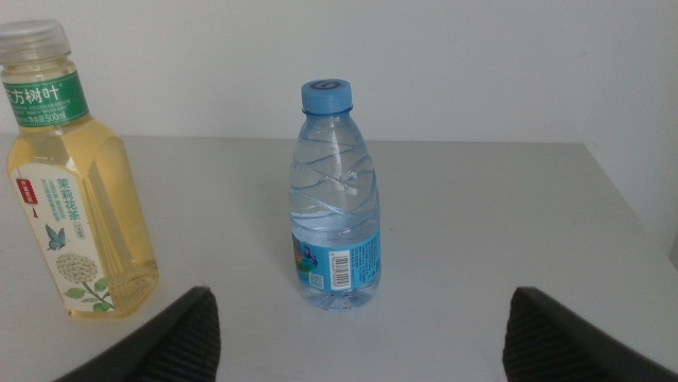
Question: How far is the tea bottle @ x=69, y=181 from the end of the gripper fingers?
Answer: 9.8 in

